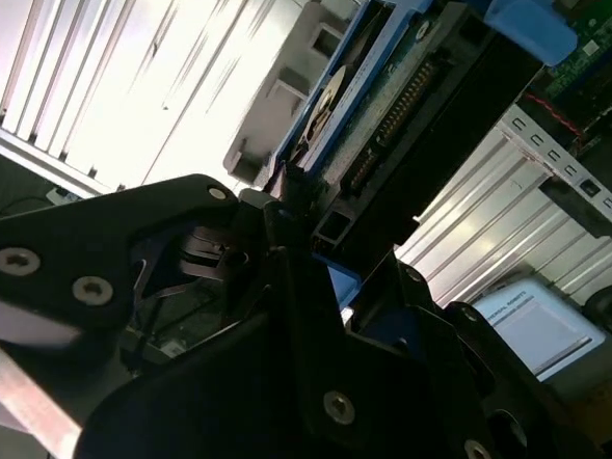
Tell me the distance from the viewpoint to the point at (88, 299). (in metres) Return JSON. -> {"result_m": 0.069}
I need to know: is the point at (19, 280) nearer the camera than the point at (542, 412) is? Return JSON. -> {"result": true}
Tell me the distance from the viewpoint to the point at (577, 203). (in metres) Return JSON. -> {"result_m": 0.384}
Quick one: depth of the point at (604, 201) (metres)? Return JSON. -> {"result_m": 0.357}
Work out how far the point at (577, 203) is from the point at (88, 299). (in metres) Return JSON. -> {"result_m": 0.430}
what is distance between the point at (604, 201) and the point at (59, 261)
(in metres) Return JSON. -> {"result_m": 0.417}
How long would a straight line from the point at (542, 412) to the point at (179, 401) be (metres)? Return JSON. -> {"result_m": 0.085}
